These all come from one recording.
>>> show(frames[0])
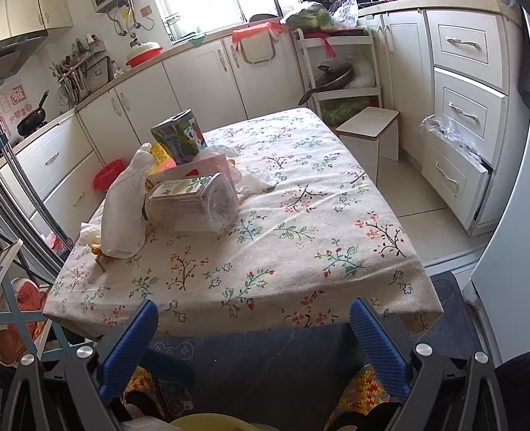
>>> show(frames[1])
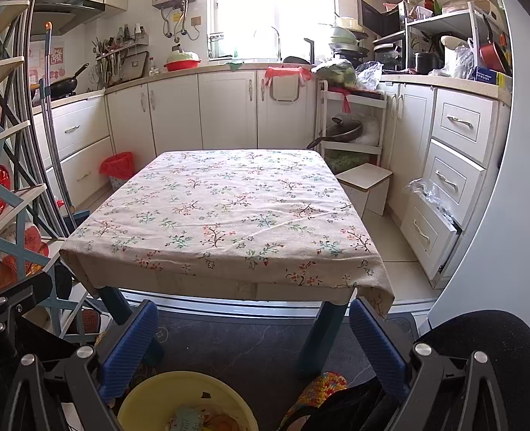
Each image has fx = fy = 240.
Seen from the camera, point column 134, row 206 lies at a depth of 16 in.
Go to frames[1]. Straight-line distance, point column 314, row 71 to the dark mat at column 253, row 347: 52 in.
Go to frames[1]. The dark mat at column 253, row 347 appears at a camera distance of 23 in.
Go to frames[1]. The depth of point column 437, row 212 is 27 in.
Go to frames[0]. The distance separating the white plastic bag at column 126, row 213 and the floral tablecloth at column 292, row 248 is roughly 8 in.
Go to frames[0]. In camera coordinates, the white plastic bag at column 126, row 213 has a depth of 10 in.
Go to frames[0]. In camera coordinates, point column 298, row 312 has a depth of 7 in.
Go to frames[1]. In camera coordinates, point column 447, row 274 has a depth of 27 in.
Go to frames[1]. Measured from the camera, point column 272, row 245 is 12 in away.
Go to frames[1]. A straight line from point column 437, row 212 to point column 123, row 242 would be 36 in long.
